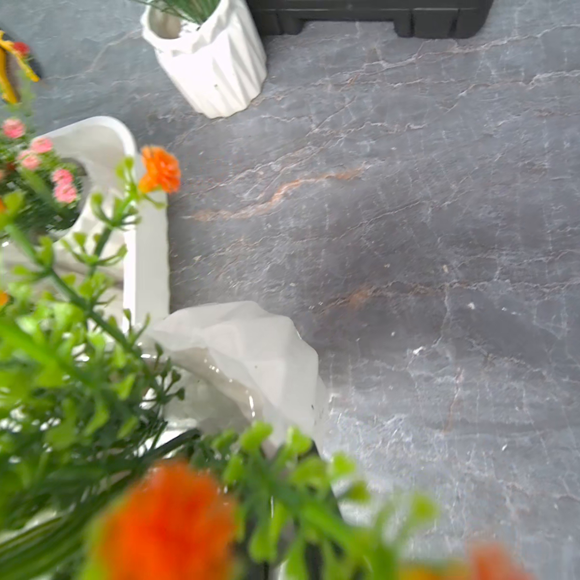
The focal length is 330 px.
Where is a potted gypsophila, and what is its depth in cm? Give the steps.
Position in the image: (204, 39)
Opposite edges: (161, 65), (256, 29)
Apparent size = √((256 − 161)² + (65 − 29)²) = 102 px
Physical size ≈ 8.8 cm
Depth = focal length × physical size / apparent size = 330 × 8.8 / 102 = 28.5 cm
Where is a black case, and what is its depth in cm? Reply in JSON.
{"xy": [455, 25], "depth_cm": 26.3}
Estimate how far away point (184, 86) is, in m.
0.300
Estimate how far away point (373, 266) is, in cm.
25.6
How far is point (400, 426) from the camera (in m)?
0.226
